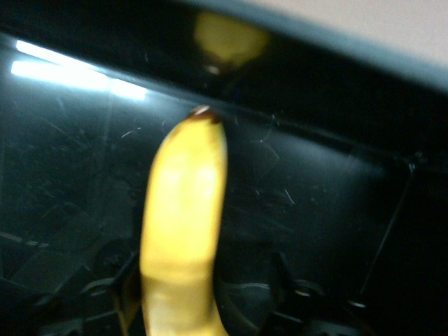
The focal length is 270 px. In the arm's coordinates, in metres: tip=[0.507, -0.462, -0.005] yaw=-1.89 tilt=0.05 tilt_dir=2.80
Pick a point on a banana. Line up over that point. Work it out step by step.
Banana: at (183, 211)
Going straight down, the gripper lands at: (209, 273)
Offset right in the picture ~ -0.009 m
Offset up in the picture ~ 0.047 m
Picture right, in the arm's axes = (cos(yaw), sin(yaw)) = (cos(-1.89), sin(-1.89)) = (-0.314, -0.949)
Picture up, in the arm's axes = (-sin(yaw), cos(yaw)) = (0.949, -0.314)
Move = offset right * picture right + offset up * picture up = -0.009 * (-0.314, -0.949) + 0.047 * (0.949, -0.314) = (0.047, -0.006) m
Target = tip + move = (0.507, -0.462) + (0.047, -0.006) = (0.554, -0.468) m
Length of the move = sqrt(0.047**2 + (-0.006)**2) = 0.047 m
Lined up to begin with (within 0.02 m)? 0.047 >= 0.02, so no
